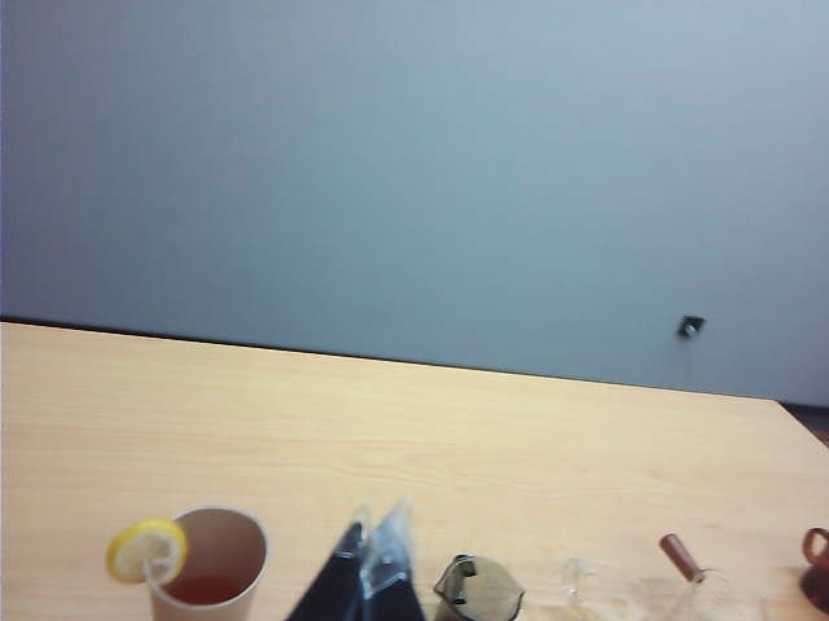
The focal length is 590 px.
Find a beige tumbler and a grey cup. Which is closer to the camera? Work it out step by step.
Beige tumbler: at (207, 569), depth ≈ 41.2 cm
Grey cup: at (479, 588), depth ≈ 46.3 cm
Depths: 41.2 < 46.3
Closer to the camera: beige tumbler
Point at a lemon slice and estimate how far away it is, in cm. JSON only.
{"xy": [145, 551], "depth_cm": 35.6}
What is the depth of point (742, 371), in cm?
237.9
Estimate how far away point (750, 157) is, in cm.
190.6
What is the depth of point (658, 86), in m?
1.742
